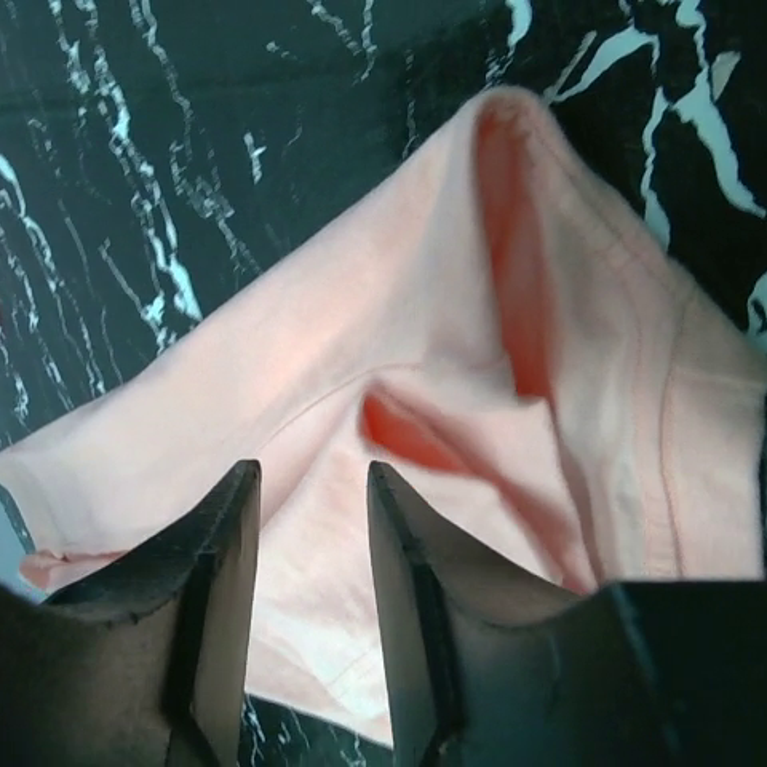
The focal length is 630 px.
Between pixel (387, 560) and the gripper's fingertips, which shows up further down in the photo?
pixel (387, 560)
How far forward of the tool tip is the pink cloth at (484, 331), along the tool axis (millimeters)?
around 36 mm
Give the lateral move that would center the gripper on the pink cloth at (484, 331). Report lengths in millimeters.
45 mm to the right
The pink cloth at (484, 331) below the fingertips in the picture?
no
